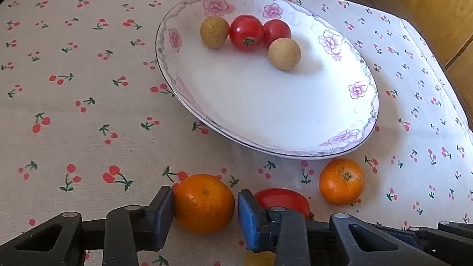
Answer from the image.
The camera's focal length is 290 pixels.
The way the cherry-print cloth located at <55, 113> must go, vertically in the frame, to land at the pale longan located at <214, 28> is up.
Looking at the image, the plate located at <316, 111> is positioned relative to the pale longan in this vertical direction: down.
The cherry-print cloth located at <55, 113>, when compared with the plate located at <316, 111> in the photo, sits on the left.
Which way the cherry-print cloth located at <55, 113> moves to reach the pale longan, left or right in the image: right.
